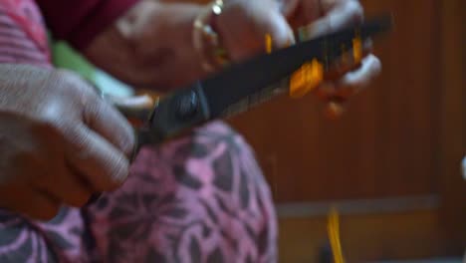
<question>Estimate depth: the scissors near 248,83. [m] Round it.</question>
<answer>That's 0.57 m.</answer>
